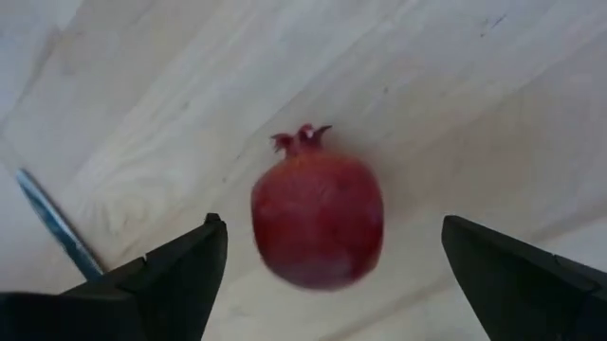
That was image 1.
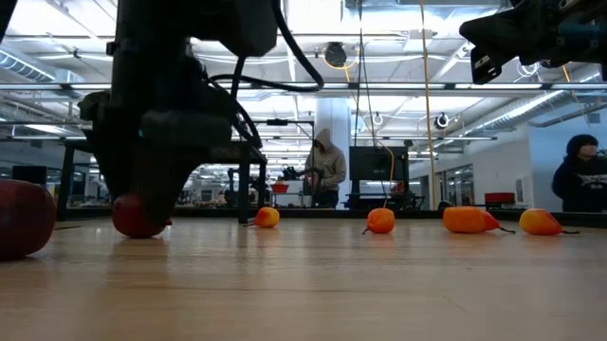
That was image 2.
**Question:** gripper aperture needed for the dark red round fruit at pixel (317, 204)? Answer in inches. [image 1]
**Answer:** 1.7 inches

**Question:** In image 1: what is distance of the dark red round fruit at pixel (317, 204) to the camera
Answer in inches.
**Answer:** 3.5 inches

